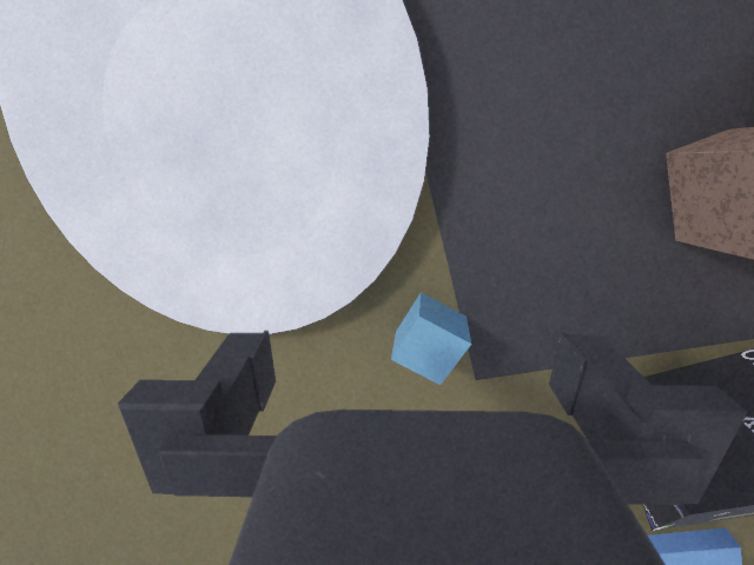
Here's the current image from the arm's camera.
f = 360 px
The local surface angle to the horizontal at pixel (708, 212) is 78 deg.
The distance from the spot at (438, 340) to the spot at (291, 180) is 13 cm.
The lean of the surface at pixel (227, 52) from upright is 90 deg.
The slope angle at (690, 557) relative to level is 2 deg.
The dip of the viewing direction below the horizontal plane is 66 deg.
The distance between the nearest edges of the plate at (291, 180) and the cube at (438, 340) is 3 cm.
